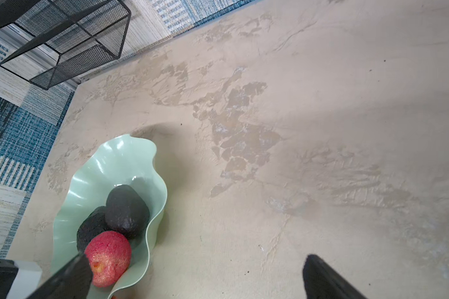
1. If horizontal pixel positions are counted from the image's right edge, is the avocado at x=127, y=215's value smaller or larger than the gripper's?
larger
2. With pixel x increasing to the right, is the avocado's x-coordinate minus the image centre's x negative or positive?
negative
